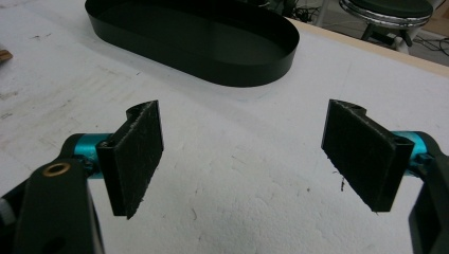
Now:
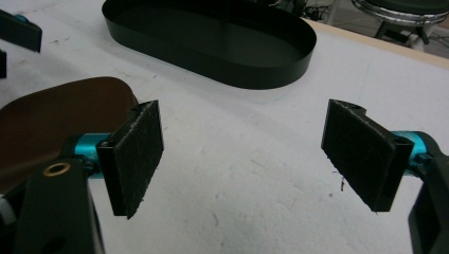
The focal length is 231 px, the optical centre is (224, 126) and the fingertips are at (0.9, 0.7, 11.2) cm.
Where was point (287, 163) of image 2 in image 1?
[267, 159]
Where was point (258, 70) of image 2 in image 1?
[241, 68]
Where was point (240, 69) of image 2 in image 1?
[223, 66]
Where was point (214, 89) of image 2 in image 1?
[197, 86]
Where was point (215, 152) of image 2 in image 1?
[196, 149]
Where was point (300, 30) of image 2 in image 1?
[284, 29]
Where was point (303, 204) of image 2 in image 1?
[281, 199]
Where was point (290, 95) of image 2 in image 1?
[272, 93]
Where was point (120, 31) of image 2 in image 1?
[104, 27]
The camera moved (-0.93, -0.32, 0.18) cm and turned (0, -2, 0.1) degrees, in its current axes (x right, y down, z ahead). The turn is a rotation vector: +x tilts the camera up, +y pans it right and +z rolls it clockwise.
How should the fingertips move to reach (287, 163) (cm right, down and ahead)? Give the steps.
Same point in image 1: (267, 159)
Lens distortion: small
With the camera's turn undone = (267, 159) rotated by (0, 2, -0.1) degrees = (275, 159)
Disparity in x = 275 - 287 = -12 px
Pixels from centre = 275 - 224 = 51 px
Depth = (focal length * move right - pixels from centre * move ahead) / disparity = (231 * (-0.93) - 51 * 0.18) / (-12) = (-214.83 - 9.18) / (-12) = -224.01 / (-12) = 18.7 cm
Right of the camera = (x - centre x) * depth / focal length = (287 - 224) * 18.7 / 231 = 5.1 cm
Down from the camera = (y - centre y) * depth / focal length = (163 - 126) * 18.7 / 231 = 3.0 cm
From the fingertips = (right, down, depth) - fingertips = (5.1, 3.0, 18.7) - (0.9, 0.7, 11.2) = (4.2, 2.3, 7.5) cm
Between the fingers? no
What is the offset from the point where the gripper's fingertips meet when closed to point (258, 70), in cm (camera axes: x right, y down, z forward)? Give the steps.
Same point in image 1: (241, 68)
Lens distortion: small
With the camera's turn undone = (241, 68) rotated by (0, 2, -0.1) degrees = (249, 68)
Disparity in x = 249 - 258 = -9 px, too small to triangulate
Estimated depth ≈ 23.5 cm
Right of the camera = (x - centre x) * depth / focal length = (258 - 224) * 23.5 / 231 = 3.5 cm
Down from the camera = (y - centre y) * depth / focal length = (70 - 126) * 23.5 / 231 = -5.7 cm
From the fingertips = (right, down, depth) - fingertips = (3.5, -5.7, 23.5) - (0.9, 0.7, 11.2) = (2.6, -6.4, 12.3) cm
Between the fingers? no
